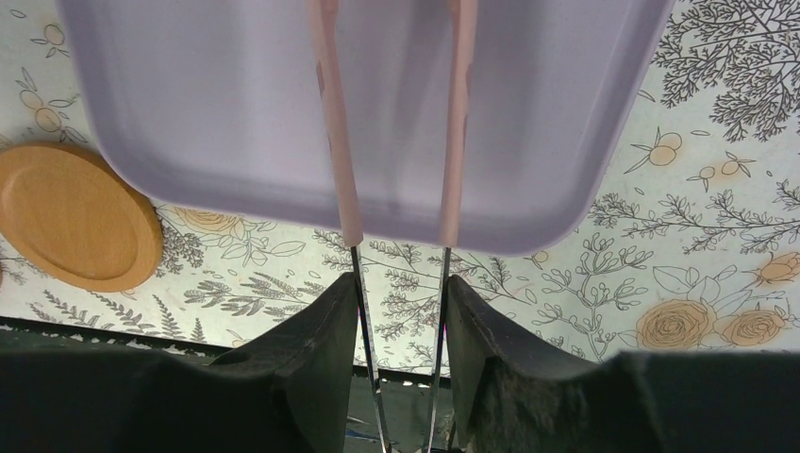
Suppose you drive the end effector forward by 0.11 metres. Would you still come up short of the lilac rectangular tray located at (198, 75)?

No

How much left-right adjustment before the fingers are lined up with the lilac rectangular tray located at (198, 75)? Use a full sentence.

Relative to the jaws, the side-to-side position of the lilac rectangular tray located at (198, 75) is 0.088 metres to the left.

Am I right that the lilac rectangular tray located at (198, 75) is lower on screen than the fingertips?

No.

